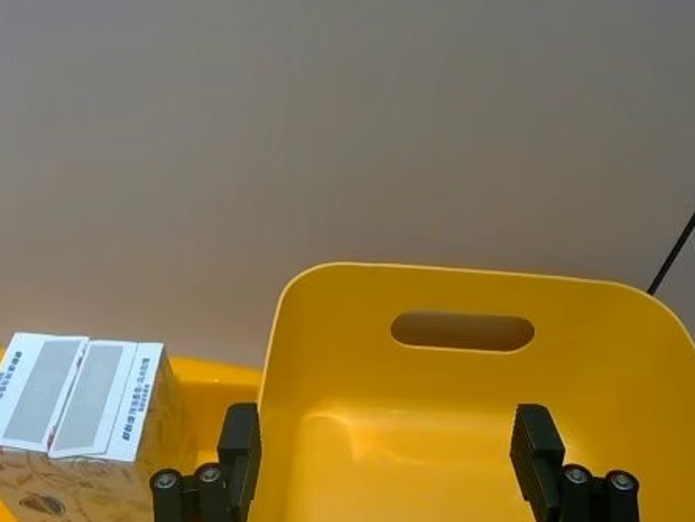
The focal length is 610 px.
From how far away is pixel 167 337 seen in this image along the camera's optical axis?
379 mm

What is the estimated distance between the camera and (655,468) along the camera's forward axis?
0.998ft

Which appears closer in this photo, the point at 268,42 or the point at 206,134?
the point at 268,42

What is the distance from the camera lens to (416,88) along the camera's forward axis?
0.26 meters

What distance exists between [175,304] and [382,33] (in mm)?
197

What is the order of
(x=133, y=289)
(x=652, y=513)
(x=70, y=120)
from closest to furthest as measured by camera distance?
(x=70, y=120), (x=652, y=513), (x=133, y=289)

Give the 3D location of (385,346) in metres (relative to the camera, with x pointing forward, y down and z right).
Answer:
(0.348, 0.049, 0.022)

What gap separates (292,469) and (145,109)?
20.7 cm

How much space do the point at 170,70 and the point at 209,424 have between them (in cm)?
18.3

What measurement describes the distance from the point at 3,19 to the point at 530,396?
1.085 feet

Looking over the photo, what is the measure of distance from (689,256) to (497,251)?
0.10 metres

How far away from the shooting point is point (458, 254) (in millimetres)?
322

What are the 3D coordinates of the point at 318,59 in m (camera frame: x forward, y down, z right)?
(0.255, -0.082, -0.012)

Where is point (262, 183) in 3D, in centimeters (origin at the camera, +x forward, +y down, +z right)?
(29.8, -3.7, -4.1)

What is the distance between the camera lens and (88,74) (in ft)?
0.87

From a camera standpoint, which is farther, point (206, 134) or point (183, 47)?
point (206, 134)

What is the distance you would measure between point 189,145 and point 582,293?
0.693ft

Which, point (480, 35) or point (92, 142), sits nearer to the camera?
point (480, 35)

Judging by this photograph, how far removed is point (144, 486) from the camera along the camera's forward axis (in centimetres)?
25.2

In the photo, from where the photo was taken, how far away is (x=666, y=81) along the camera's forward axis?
0.25 m

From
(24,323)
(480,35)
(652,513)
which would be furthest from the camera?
(24,323)

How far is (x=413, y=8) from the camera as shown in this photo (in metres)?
0.24

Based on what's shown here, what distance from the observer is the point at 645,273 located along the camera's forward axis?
1.059ft
